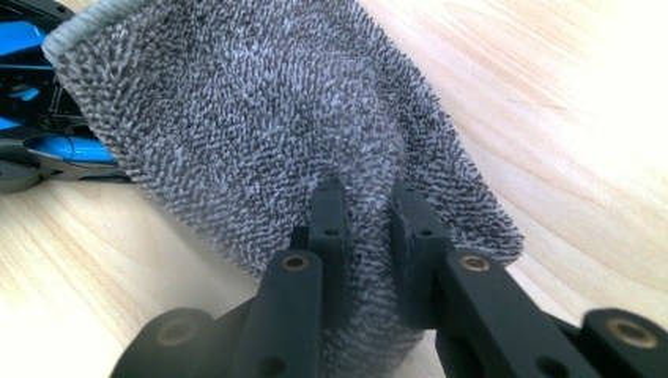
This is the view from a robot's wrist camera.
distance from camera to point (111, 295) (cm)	13.2
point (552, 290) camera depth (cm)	12.9
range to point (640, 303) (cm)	12.6
